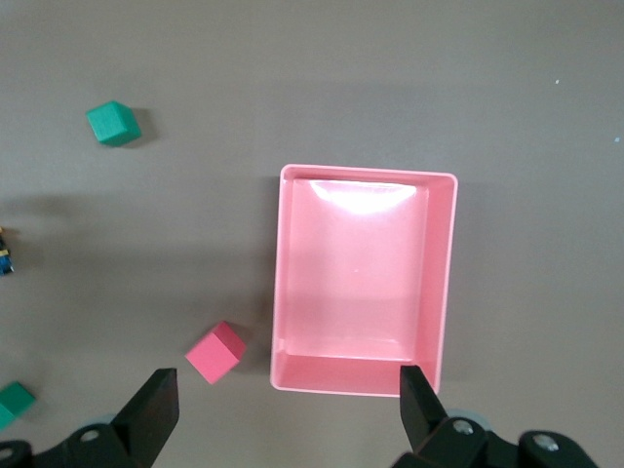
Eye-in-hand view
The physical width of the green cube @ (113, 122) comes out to 65mm.
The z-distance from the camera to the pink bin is 611mm.
